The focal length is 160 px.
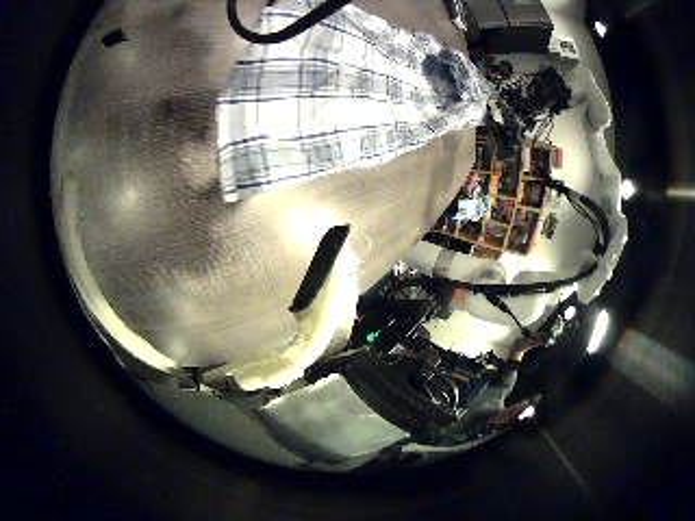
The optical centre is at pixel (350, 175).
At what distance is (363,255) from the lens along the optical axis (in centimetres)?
22.8

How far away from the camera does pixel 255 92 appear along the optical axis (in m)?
0.099

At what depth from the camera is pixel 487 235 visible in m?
1.927

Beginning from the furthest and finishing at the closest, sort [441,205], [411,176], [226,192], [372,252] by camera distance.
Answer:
[441,205] → [411,176] → [372,252] → [226,192]

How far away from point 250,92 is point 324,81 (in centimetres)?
6.3

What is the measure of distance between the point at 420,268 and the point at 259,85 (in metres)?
0.532

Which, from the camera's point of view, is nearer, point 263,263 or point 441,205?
point 263,263

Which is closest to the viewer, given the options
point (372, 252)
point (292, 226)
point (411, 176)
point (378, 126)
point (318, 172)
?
point (318, 172)

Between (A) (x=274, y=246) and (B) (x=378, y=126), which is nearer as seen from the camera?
(A) (x=274, y=246)

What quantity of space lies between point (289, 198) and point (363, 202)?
3.90 inches

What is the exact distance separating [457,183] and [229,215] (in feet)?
2.000

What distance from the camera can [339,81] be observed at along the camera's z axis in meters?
0.140

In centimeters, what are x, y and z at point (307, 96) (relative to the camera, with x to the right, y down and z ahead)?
(-3.4, -6.2, 11.9)

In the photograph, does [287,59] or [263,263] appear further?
[263,263]

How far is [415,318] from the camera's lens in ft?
1.120

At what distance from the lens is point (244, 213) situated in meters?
0.122

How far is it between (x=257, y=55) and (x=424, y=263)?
21.04 inches

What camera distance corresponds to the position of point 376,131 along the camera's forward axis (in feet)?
0.590

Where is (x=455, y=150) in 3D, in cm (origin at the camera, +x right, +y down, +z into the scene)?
(32.0, -7.6, 44.7)

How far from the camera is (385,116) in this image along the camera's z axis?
0.616ft

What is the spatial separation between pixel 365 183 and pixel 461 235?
8.900ft

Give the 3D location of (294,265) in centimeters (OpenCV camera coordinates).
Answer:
(-6.0, 9.7, 15.7)

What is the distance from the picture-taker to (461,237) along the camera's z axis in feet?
6.885
